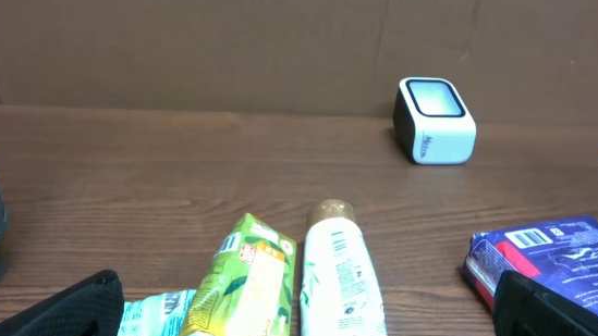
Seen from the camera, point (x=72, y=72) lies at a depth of 591 mm.
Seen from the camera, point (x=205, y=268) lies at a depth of 317 mm.
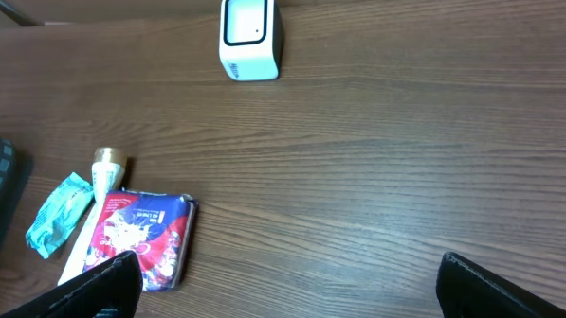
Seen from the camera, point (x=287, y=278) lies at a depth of 390 mm.
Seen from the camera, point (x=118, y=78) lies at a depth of 621 mm.
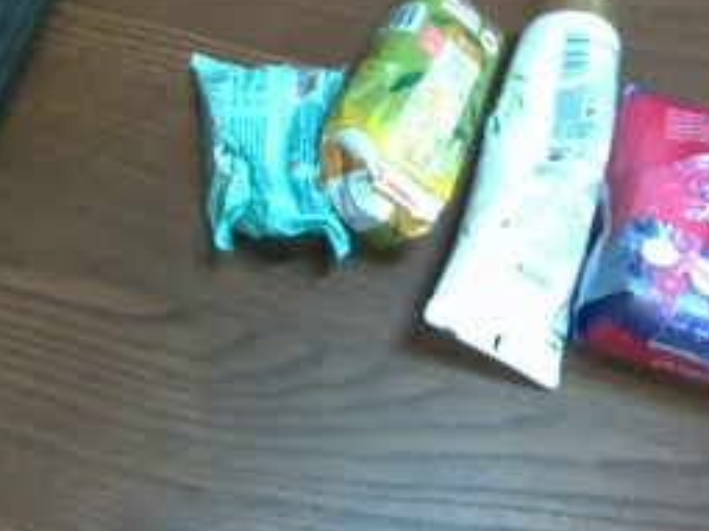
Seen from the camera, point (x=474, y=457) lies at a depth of 416 mm.
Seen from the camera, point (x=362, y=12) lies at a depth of 524 mm.
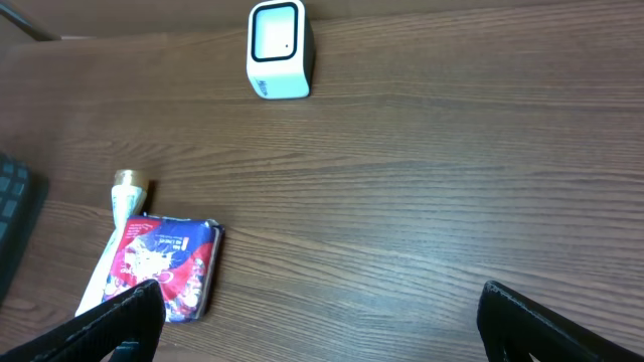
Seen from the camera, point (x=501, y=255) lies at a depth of 357 mm.
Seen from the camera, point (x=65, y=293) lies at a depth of 497 mm.
